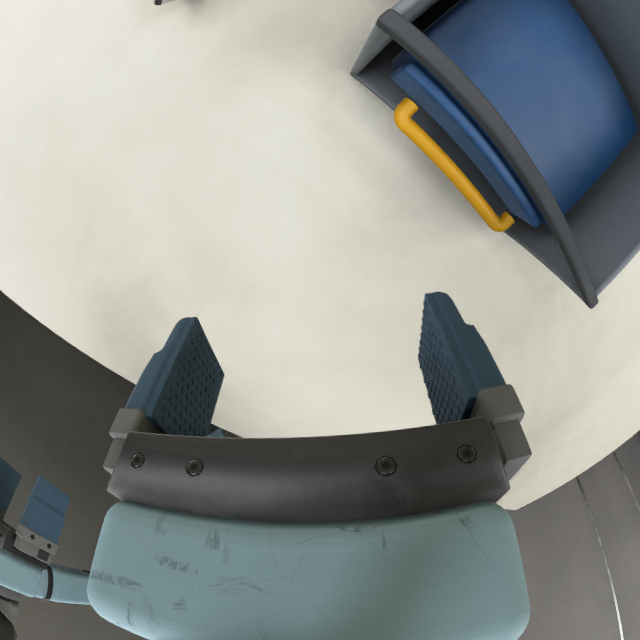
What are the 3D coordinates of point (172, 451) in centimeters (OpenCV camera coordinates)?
(-3.7, 3.3, 6.5)

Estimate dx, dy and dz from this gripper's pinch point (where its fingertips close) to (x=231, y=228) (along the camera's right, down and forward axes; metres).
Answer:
(-0.069, -0.083, 0.103)

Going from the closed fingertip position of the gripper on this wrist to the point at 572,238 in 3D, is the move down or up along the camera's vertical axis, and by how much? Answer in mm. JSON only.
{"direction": "up", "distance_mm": 46}

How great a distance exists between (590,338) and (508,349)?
0.492 feet

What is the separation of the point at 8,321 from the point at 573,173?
2355mm

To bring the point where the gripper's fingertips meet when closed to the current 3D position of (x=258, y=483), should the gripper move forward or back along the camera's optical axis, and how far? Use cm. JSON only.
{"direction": "back", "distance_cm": 7.4}

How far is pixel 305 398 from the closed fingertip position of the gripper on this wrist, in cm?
24.2

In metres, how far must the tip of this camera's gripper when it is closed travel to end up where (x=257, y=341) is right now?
0.184

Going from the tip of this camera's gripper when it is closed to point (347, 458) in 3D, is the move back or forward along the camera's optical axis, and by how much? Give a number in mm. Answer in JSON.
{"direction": "back", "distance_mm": 71}

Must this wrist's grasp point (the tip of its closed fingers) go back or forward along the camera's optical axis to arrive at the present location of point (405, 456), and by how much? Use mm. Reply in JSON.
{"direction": "back", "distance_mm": 73}

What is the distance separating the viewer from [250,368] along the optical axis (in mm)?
328

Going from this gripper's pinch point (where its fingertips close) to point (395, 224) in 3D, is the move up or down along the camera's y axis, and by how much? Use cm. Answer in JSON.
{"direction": "up", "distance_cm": 8.5}

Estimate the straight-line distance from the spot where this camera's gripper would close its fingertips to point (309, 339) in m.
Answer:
0.171

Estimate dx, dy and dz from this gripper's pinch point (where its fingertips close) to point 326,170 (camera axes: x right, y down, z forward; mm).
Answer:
(8, -119, 75)

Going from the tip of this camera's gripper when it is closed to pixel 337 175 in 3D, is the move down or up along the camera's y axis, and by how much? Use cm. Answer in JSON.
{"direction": "up", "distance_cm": 11.6}

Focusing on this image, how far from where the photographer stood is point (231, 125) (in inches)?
7.25

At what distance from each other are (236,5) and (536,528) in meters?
2.059

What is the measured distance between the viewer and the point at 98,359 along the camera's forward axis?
33.1cm

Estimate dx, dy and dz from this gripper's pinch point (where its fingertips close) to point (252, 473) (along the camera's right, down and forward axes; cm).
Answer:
(-1.1, 2.5, -7.2)

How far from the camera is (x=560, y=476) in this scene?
61.8 cm
